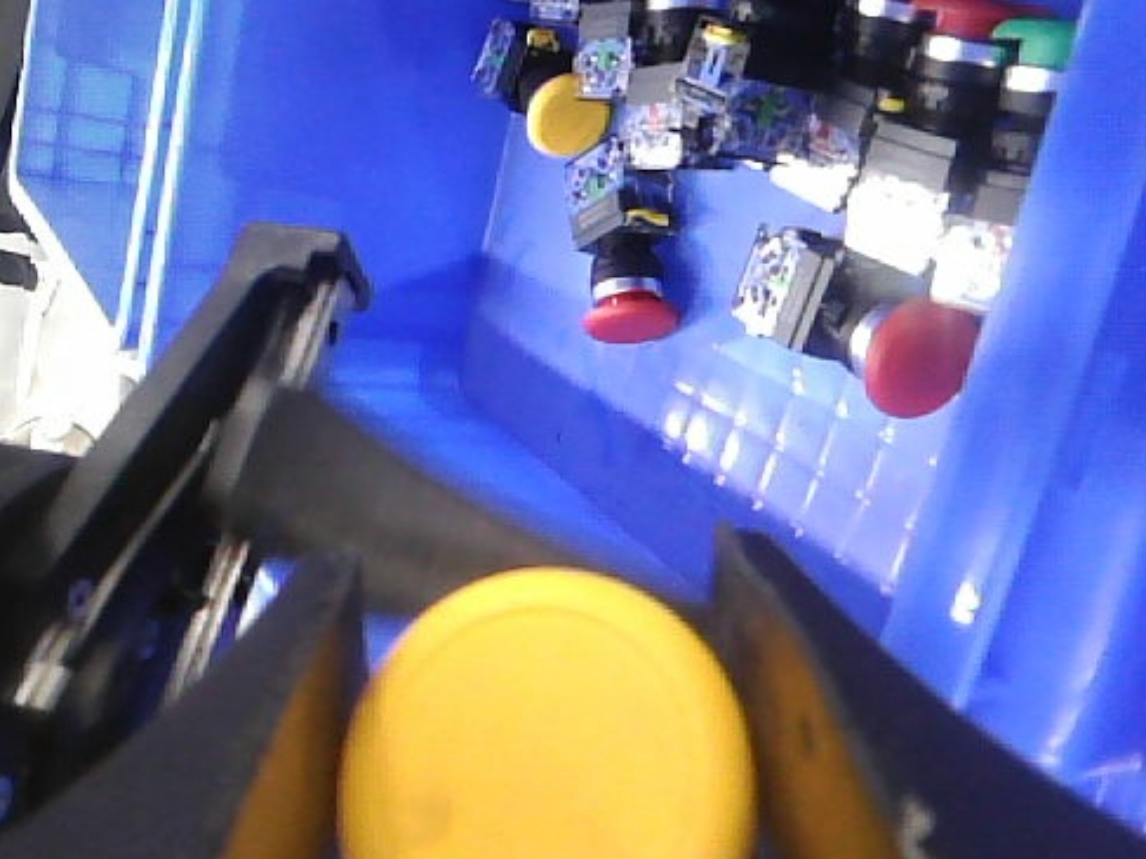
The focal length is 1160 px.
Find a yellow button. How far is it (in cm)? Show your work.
Position in the image: (547, 749)
Opposite edges: (351, 736), (747, 736)
Size in pixels = 747 − 351 = 396 px
Physical size ≈ 3.4 cm
Depth = focal length × physical size ÷ size in pixels = 1160 × 3.4 ÷ 396 = 10.0 cm
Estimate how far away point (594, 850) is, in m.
0.097
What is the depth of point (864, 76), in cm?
34.7
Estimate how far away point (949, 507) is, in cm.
16.1
